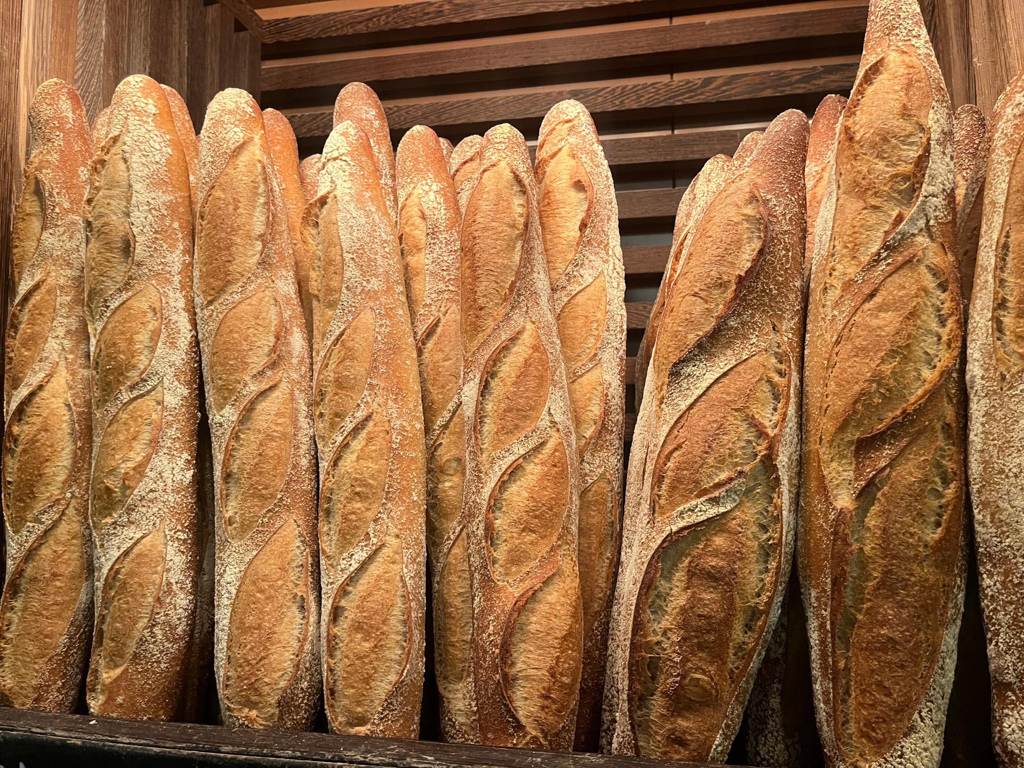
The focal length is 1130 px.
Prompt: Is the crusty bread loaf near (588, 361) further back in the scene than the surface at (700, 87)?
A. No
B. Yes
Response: A. No

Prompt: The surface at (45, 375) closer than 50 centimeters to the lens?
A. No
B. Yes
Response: A. No

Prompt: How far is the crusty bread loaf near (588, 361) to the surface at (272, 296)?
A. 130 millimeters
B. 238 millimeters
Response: B. 238 millimeters

